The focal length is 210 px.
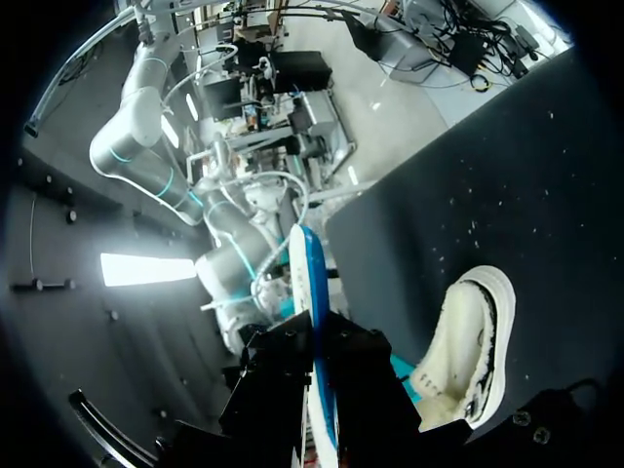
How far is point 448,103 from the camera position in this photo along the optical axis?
62.3cm

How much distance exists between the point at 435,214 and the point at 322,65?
2.072m

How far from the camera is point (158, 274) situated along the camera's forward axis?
1728 millimetres

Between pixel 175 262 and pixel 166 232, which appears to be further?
pixel 166 232

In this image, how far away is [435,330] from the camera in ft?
0.888

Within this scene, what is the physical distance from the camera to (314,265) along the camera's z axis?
0.349ft

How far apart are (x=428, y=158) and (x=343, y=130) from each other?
168.1 centimetres

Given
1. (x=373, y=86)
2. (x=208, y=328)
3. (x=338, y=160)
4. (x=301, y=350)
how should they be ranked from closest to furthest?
(x=301, y=350), (x=373, y=86), (x=338, y=160), (x=208, y=328)

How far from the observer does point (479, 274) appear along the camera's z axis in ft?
0.514

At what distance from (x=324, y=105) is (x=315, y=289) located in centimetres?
199.4

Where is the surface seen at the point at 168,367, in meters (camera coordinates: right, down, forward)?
(-2.155, 1.834, 1.937)

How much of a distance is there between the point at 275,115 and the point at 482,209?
2.592 metres

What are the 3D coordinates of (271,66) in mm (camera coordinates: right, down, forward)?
(-439, -1632, 1398)

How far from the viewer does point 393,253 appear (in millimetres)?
347

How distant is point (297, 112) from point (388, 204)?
1.770 meters

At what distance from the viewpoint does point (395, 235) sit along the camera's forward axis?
12.97 inches

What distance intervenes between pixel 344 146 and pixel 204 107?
4.528 metres

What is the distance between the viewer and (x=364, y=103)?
1.291 metres

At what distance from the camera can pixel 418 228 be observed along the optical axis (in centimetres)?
26.7

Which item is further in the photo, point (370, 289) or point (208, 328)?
point (208, 328)

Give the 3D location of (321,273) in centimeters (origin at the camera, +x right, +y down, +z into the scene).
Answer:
(0.2, 1.8, 10.6)

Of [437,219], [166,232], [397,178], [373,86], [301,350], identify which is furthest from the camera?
[166,232]

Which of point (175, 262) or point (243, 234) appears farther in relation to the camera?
point (175, 262)
